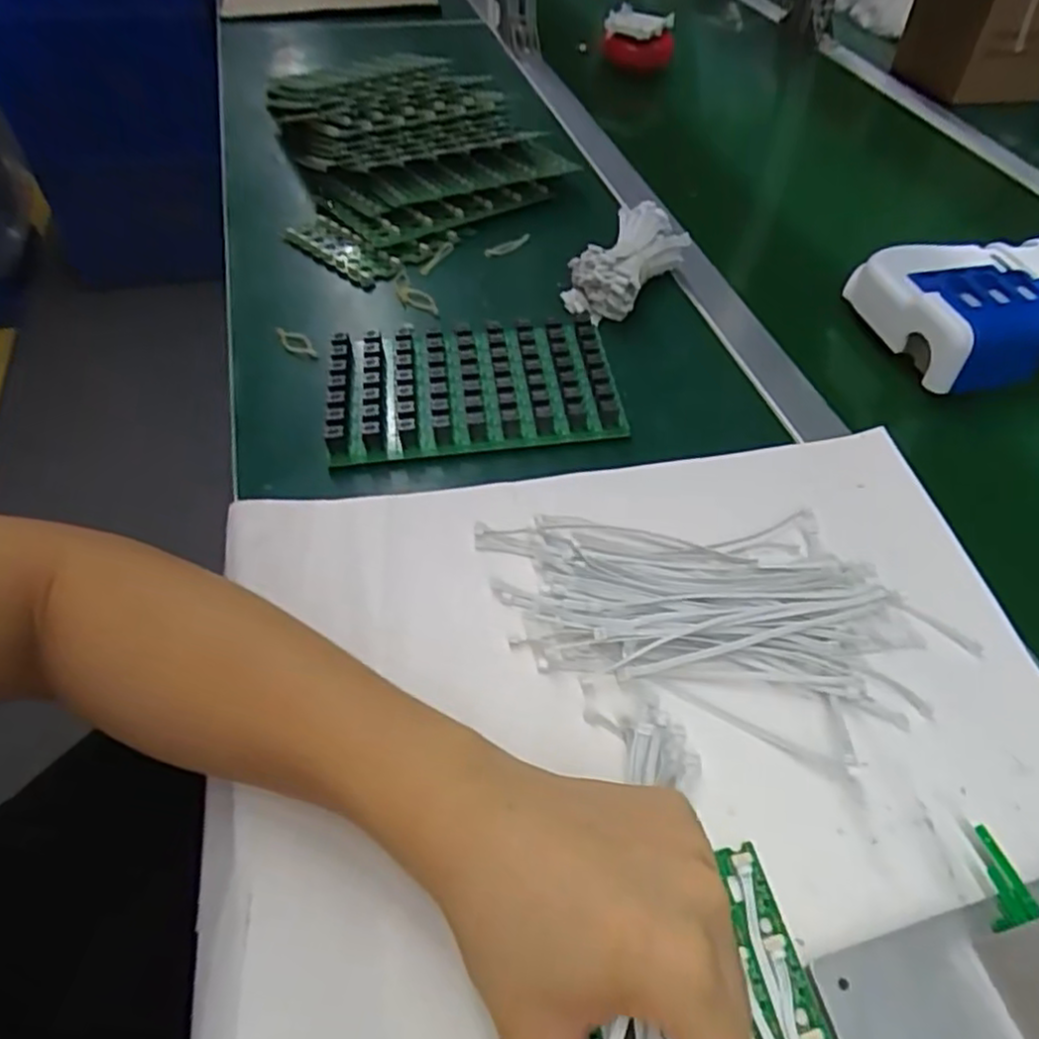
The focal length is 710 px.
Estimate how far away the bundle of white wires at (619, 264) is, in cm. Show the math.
Endpoints: (568, 312), (667, 212)
Physical span: about 10.9 cm
Span in the image = sqrt((667 - 568)^2 + (312 - 212)^2) = 141 px
Distance = focal length * physical span / span in the image = 710 * 10.9 / 141 = 54.9 cm
